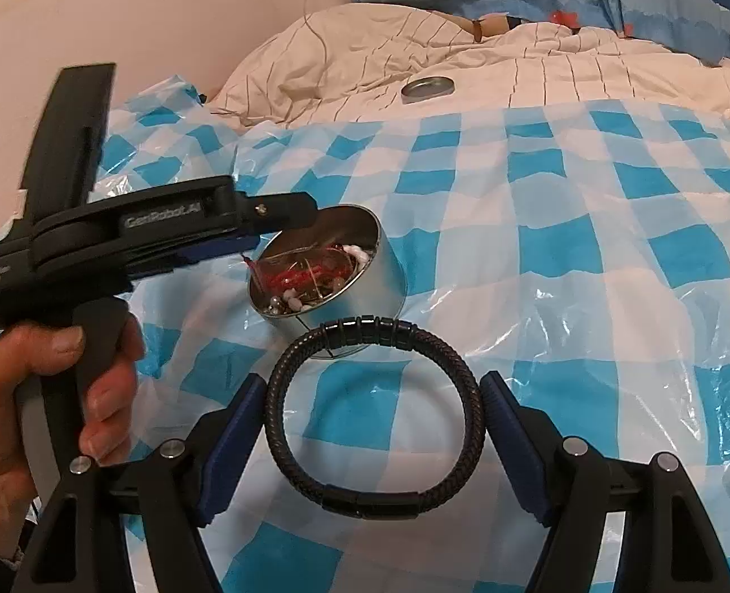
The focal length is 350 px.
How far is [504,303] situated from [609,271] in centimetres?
7.0

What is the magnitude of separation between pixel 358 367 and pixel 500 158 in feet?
0.811

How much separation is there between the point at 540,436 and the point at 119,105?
66.7 centimetres

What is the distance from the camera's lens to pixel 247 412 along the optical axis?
97 mm

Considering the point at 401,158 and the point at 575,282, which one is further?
the point at 401,158

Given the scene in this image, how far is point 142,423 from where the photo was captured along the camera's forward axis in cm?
20.7

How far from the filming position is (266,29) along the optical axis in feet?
2.871

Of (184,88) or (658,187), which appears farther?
(184,88)

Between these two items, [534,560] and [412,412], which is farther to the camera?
[412,412]

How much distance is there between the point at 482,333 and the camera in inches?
7.10

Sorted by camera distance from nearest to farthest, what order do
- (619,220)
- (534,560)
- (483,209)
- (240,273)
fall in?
(534,560), (619,220), (483,209), (240,273)

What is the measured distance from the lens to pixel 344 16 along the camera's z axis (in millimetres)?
737

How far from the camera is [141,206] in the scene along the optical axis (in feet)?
0.336

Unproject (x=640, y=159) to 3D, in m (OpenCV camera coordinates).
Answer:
(0.272, -0.135, 0.243)

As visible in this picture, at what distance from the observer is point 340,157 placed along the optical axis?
1.326 ft

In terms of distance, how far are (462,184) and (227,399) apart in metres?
0.262

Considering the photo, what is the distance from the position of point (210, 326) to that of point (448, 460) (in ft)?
0.705

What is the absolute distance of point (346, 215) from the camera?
0.249 metres

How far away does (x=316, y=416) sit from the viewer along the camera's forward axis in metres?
0.192

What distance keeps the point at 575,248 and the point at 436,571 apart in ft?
0.638

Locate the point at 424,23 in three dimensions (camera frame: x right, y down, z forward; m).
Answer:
(0.157, -0.738, 0.716)

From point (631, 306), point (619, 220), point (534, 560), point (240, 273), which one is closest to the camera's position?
point (534, 560)

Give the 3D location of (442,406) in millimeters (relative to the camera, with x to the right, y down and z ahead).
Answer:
(38, 55, 165)
